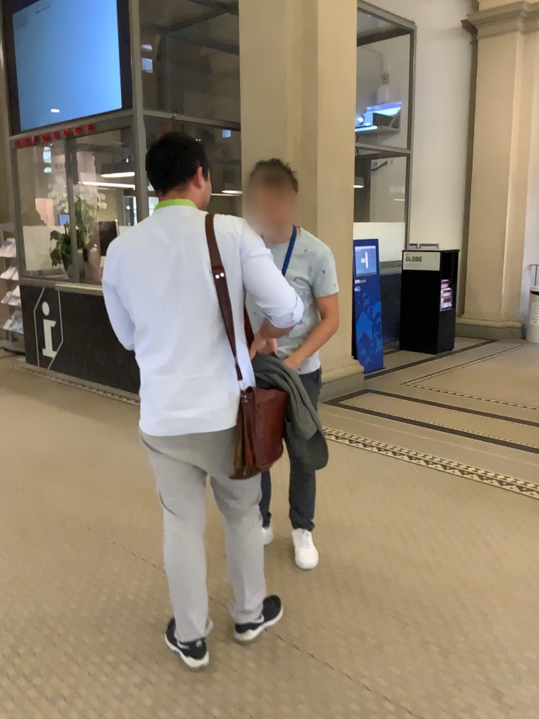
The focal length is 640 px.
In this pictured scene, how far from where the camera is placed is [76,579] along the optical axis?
282cm

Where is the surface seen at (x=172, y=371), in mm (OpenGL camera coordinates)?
(-303, -39, -1993)

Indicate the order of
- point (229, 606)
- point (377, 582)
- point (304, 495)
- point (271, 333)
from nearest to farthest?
1. point (271, 333)
2. point (229, 606)
3. point (304, 495)
4. point (377, 582)

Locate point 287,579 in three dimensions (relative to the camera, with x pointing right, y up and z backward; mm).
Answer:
(77, -965, -2803)

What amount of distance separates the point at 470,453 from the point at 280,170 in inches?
102

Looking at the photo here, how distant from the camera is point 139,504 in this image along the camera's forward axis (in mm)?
3579

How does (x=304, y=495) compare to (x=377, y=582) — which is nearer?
(x=304, y=495)

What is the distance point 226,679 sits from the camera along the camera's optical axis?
7.14 ft

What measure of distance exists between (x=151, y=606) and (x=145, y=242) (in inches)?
59.3

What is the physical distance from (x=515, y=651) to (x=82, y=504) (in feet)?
7.66

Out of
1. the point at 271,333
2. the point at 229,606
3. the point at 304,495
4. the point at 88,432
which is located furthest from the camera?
the point at 88,432

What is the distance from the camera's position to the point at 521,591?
8.85 ft

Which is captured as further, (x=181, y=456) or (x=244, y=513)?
(x=244, y=513)

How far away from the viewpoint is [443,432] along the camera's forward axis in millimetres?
4703

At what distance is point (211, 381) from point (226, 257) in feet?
1.27

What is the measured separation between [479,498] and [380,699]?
1.77 meters

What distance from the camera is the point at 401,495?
3660 millimetres

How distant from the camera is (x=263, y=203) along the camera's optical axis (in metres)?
2.53

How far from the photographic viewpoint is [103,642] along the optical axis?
238 centimetres

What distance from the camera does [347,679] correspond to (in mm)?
2176

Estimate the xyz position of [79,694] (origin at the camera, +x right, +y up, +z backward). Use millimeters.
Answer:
(-630, -1107, -2125)

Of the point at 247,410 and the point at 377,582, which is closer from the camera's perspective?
the point at 247,410

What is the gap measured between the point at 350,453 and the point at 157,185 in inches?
110
